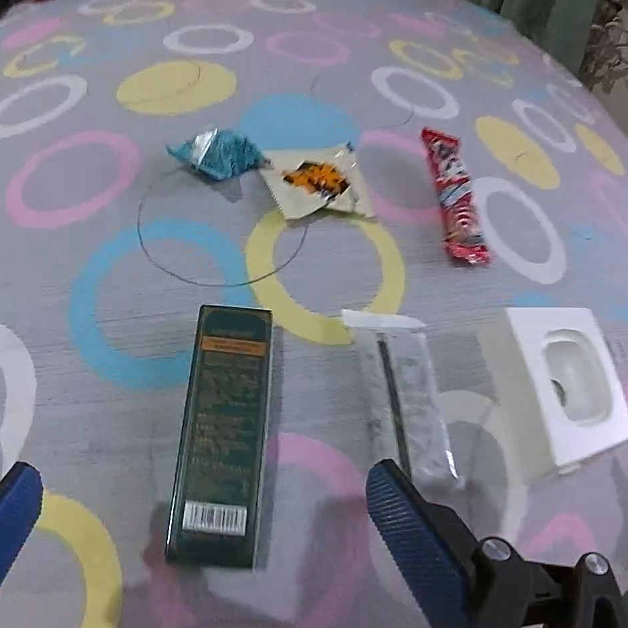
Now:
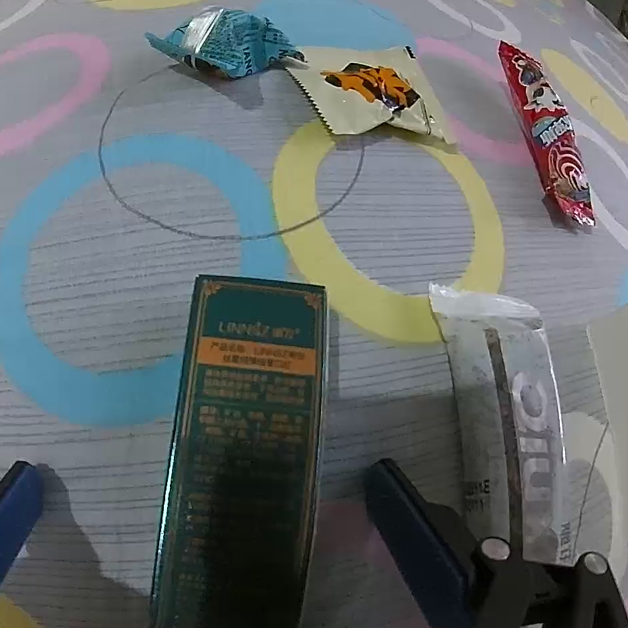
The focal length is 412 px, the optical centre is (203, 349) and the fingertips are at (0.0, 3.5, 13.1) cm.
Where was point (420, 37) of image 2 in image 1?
[362, 131]
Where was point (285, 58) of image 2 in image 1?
[258, 162]
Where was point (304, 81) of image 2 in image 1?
[269, 180]
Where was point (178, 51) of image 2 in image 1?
[186, 159]
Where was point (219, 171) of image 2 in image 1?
[213, 245]
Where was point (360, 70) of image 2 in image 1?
[309, 169]
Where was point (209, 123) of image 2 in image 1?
[207, 212]
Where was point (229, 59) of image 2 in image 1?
[220, 168]
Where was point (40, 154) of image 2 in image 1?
[96, 227]
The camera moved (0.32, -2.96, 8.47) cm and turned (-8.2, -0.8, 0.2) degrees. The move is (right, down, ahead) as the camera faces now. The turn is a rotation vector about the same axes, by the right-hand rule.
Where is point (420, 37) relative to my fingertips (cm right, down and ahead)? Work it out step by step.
In image 1: (362, 131)
Lens distortion: too large to triangulate
Depth by eye ≈ 17.1 cm
Right of the camera ≈ 13.3 cm
Down from the camera ≈ -19.1 cm
From the fingertips = (right, down, depth) − fingertips = (13.3, -19.1, 17.1) − (0.0, 3.5, 13.1) = (13.3, -22.6, 4.0) cm
Is that point where the fingertips would close? no
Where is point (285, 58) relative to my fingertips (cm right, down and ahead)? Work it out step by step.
In image 1: (258, 162)
Lens distortion: too large to triangulate
Depth by eye ≈ 15.4 cm
Right of the camera ≈ 3.8 cm
Down from the camera ≈ -13.6 cm
From the fingertips = (right, down, depth) − fingertips = (3.8, -13.6, 15.4) − (0.0, 3.5, 13.1) = (3.8, -17.1, 2.3) cm
Is that point where the fingertips would close? no
